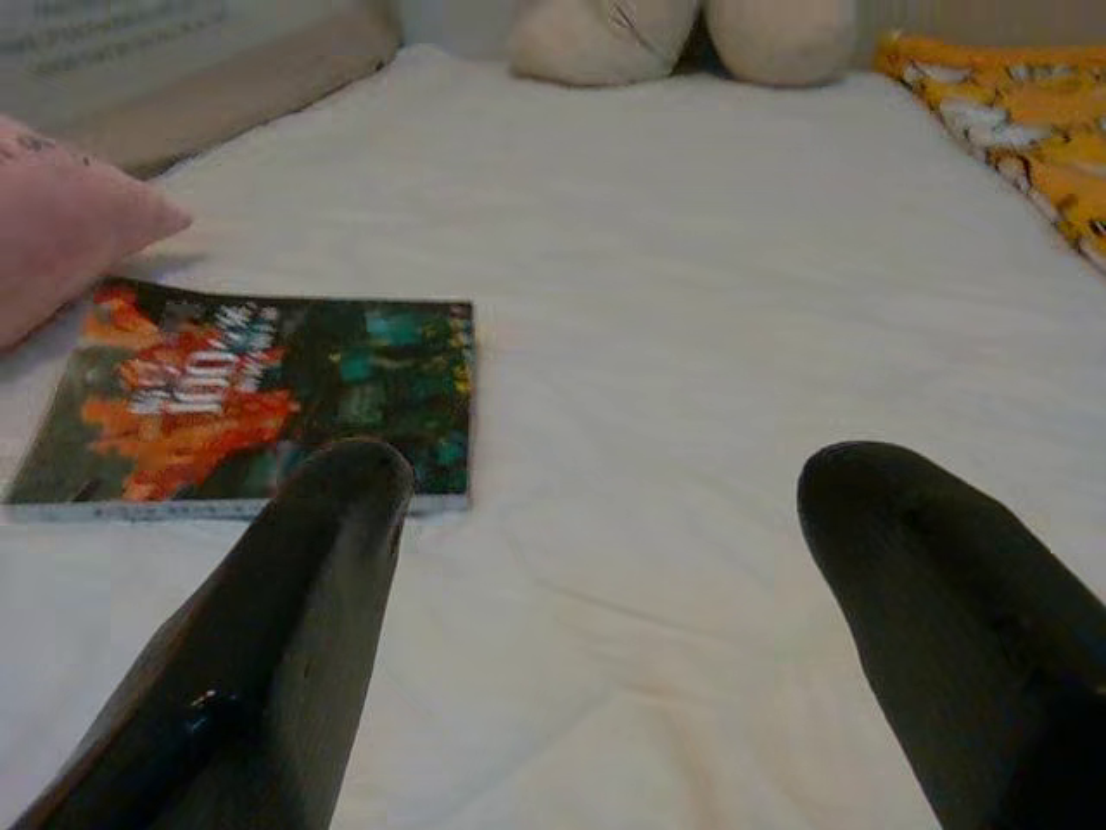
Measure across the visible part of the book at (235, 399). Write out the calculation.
Actual size ≈ 19.0 cm
Opposite edges: (54, 399), (470, 399)
Apparent size = 470 - 54 = 416 px
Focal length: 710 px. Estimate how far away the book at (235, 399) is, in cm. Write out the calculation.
Depth = focal length × actual size / apparent size = 710 × 19.0 / 416 = 32.4 cm
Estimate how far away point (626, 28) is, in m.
0.913
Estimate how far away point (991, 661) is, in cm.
6.5
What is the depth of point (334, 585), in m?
0.071
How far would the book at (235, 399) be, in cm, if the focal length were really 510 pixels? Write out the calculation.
Depth = focal length × actual size / apparent size = 510 × 19.0 / 416 = 23.3 cm
